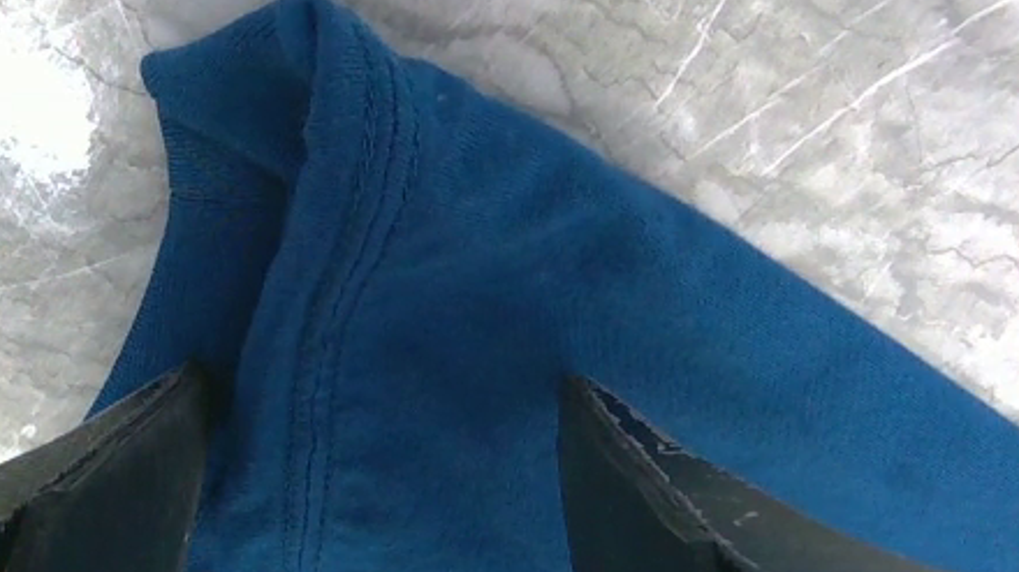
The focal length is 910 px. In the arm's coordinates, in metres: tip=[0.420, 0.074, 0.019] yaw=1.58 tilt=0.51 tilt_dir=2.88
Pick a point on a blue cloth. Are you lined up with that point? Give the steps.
Blue cloth: at (390, 265)
Going straight down, the gripper lands at: (378, 386)
Offset right in the picture ≈ 0.002 m
Offset up in the picture ≈ 0.022 m
Picture right, in the arm's axes = (cos(yaw), sin(yaw)) = (cos(1.58), sin(1.58)) = (-0.009, 1.000)
Picture up, in the arm's axes = (-sin(yaw), cos(yaw)) = (-1.000, -0.009)
Move = offset right × picture right + offset up × picture up = 0.002 × (-0.009, 1.000) + 0.022 × (-1.000, -0.009) = (-0.022, 0.002) m
Target = tip + move = (0.420, 0.074) + (-0.022, 0.002) = (0.398, 0.076) m
Distance to move = √((-0.022)² + 0.002²) = 0.022 m
Lined up (within 0.02 m)? 0.022 ≥ 0.02, so no
